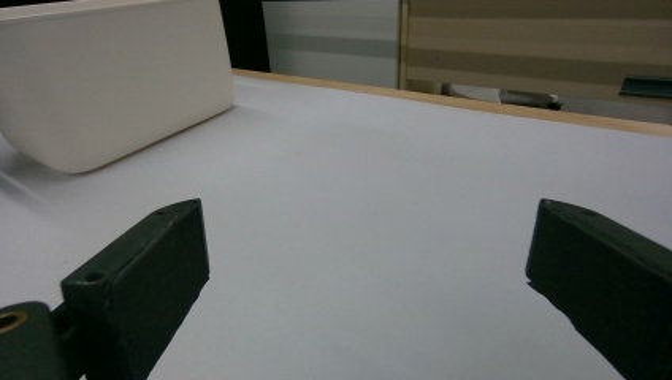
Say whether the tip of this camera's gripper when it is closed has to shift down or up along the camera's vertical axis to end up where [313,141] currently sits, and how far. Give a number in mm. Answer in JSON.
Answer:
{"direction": "up", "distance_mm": 61}

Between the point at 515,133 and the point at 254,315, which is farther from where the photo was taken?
the point at 515,133

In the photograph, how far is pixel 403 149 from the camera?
1.184 feet

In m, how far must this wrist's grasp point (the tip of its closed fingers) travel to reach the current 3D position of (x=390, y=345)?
0.101

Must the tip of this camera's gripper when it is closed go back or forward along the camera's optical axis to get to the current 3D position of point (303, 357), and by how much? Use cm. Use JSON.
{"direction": "forward", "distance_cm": 6.3}

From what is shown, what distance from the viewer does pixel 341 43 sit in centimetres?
158.4

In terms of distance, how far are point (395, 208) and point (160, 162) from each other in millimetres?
259

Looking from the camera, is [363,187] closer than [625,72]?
Yes

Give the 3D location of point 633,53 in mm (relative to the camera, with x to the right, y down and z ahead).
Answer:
(959, -441, 1103)

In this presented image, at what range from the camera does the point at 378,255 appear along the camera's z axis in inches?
9.20

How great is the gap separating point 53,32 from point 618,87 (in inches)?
59.35

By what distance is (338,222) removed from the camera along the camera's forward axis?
0.873 ft

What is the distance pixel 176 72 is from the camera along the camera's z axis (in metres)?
0.399

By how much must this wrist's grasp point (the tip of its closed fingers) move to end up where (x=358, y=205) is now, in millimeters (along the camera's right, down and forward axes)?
(11, 6, 172)

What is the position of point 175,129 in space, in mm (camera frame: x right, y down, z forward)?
(-196, -74, 421)

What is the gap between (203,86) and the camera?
17.20 inches

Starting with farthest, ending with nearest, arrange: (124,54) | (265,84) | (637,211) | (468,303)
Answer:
(265,84), (124,54), (637,211), (468,303)

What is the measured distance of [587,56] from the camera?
1.171 m

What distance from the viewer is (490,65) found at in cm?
134.7

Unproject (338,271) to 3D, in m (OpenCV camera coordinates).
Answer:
(0.002, 0.053, 0.223)

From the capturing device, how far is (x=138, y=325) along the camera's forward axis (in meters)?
0.065

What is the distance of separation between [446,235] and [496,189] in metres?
0.078

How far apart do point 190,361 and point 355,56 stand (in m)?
1.583

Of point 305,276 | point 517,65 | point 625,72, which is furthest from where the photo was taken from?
point 517,65

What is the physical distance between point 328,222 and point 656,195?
0.834 ft

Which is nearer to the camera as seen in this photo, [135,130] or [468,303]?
[468,303]

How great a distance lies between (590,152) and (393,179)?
0.634 feet
